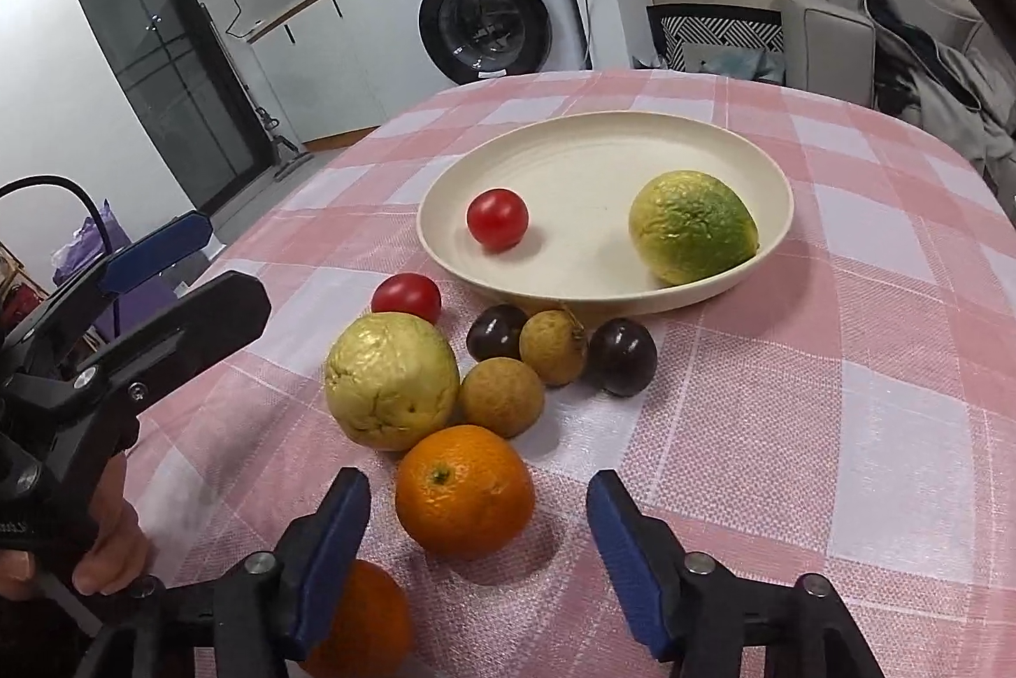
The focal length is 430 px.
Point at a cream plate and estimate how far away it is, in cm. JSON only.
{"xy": [579, 171], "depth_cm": 24.3}
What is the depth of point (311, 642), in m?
0.06
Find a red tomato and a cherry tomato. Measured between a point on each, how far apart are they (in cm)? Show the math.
Red tomato: at (408, 292), depth ≈ 18.1 cm
Cherry tomato: at (497, 213), depth ≈ 19.9 cm
Offset in the image plane ≈ 5.9 cm
Depth offset = 19.9 - 18.1 = 1.8 cm
Total distance = sqrt(offset in the image plane^2 + depth offset^2) = sqrt(5.9^2 + 1.8^2) = 6.2 cm
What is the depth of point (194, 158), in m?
1.72
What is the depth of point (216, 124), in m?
1.73
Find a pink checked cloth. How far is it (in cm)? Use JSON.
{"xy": [824, 418], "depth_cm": 11.4}
